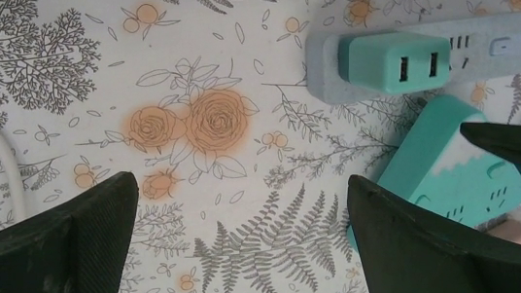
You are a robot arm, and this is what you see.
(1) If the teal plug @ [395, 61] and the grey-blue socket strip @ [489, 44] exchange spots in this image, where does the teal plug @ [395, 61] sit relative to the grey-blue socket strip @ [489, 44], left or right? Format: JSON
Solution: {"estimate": "right"}
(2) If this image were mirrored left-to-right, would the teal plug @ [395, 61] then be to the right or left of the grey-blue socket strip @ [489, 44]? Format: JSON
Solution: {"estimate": "right"}
